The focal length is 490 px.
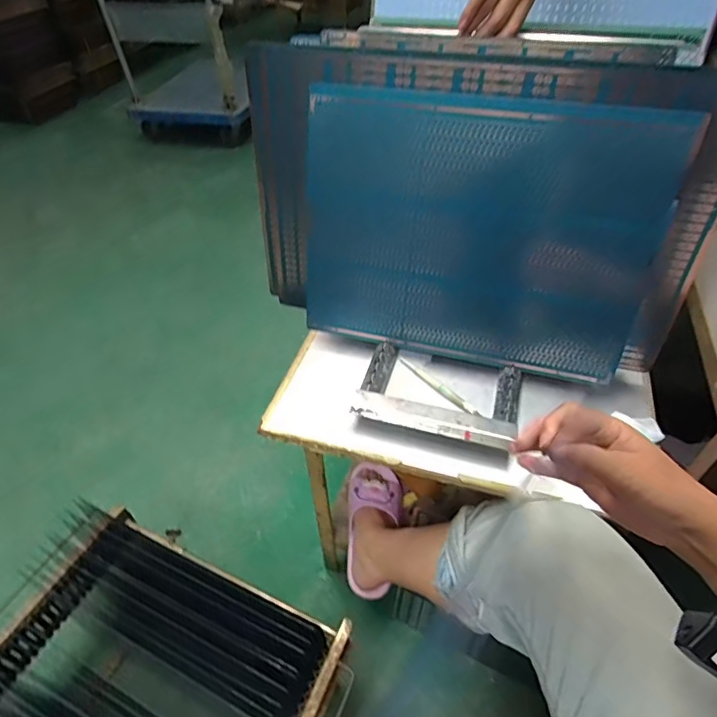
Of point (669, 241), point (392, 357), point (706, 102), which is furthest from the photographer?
point (392, 357)

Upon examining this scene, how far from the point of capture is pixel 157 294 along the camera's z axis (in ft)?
5.658

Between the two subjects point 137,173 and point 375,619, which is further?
point 137,173

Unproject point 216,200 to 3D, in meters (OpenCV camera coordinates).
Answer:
(-0.591, -0.661, 2.061)

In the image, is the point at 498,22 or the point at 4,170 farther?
the point at 4,170

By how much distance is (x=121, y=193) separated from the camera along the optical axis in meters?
2.113

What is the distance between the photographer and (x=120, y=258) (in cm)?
184.0

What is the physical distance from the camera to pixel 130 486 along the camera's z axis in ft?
3.711

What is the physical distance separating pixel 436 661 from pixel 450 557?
1.416 ft

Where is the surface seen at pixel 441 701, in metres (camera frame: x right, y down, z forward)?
(0.145, 0.601, 0.864)

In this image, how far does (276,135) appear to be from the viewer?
610 millimetres

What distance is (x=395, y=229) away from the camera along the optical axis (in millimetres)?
619

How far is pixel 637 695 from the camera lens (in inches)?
16.14

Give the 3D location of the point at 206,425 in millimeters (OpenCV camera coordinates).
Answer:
(-402, 177, 1306)

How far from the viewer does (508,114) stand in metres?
0.519

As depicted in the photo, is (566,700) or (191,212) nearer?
(566,700)

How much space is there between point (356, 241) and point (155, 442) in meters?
0.872

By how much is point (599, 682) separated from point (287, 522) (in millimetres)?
772

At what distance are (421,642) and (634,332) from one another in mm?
663

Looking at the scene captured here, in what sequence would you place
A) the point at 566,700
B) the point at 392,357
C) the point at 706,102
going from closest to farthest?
1. the point at 566,700
2. the point at 706,102
3. the point at 392,357

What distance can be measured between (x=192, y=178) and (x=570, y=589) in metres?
2.257

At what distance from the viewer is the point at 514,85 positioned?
0.501m

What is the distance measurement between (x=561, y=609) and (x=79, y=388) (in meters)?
1.393
